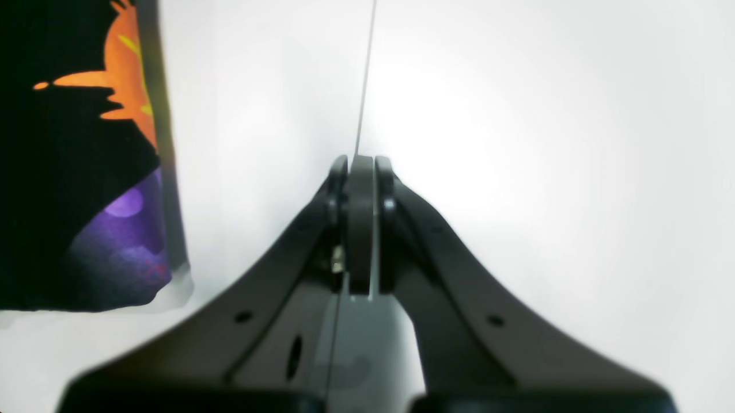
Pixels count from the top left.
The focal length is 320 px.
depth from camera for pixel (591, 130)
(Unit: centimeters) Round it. about 18cm
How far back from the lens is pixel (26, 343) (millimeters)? about 169mm
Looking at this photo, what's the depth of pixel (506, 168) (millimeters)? about 177mm
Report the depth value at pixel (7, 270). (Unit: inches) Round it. about 5in
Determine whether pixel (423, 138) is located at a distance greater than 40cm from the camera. no
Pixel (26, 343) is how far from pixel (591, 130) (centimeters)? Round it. about 34cm
